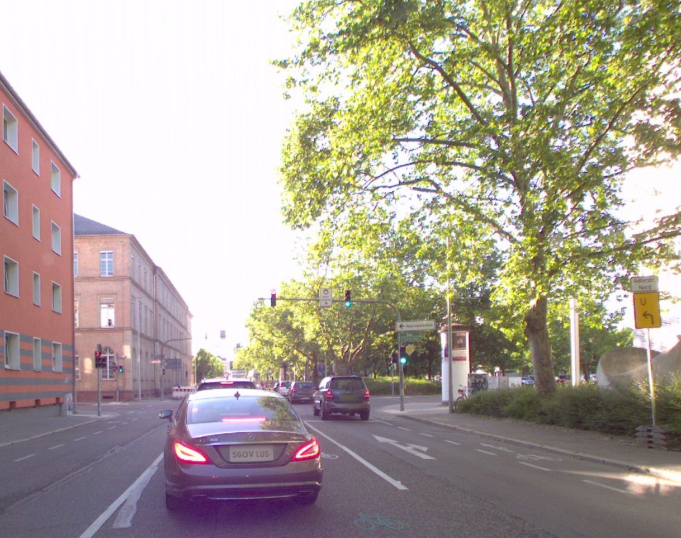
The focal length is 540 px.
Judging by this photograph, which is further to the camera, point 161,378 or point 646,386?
point 161,378

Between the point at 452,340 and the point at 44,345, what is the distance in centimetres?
1997

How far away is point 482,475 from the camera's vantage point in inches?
350

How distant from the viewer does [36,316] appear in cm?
2070

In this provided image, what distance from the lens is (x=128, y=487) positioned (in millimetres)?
7119

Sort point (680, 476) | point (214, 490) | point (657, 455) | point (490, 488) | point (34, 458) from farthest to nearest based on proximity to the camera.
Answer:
1. point (657, 455)
2. point (34, 458)
3. point (680, 476)
4. point (490, 488)
5. point (214, 490)

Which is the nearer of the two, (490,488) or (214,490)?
(214,490)

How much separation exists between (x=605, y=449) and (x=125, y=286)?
38.4 metres

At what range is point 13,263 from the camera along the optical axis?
63.0ft

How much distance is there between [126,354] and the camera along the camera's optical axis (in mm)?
41395

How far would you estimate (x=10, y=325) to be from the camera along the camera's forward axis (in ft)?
59.5

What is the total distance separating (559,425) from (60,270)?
70.1 feet

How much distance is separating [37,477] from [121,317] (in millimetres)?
36380

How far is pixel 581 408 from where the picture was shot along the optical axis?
15.1m

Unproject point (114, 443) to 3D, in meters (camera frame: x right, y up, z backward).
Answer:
(-5.91, -4.39, -12.78)

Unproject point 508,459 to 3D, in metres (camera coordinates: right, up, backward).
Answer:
(3.14, -3.66, -10.84)

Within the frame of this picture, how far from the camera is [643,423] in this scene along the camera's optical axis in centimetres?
1291

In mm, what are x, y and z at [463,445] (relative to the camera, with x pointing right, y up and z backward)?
(2783, -4141, -13125)

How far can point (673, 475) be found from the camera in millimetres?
9273

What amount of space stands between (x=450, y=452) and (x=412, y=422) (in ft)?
28.9

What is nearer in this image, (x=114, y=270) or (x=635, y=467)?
(x=635, y=467)

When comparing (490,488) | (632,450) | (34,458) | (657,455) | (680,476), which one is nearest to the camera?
(490,488)

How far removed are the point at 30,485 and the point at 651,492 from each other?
29.6 ft
